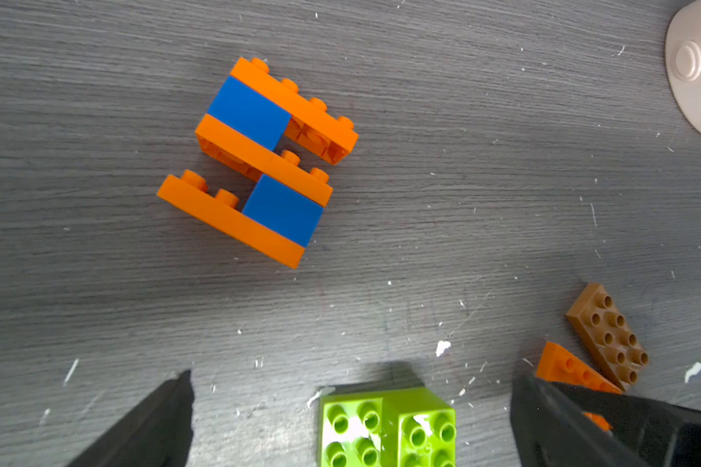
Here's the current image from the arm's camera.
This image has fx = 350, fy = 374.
[INFO] the green two-by-four brick at (390, 429) sideways distance from gripper: right 0.023 m
[INFO] TCP to the green two-by-four brick at (390, 429) along tool axis: 0.042 m
[INFO] Tool tip up/down in camera frame to the green two-by-four brick at (390, 429): down
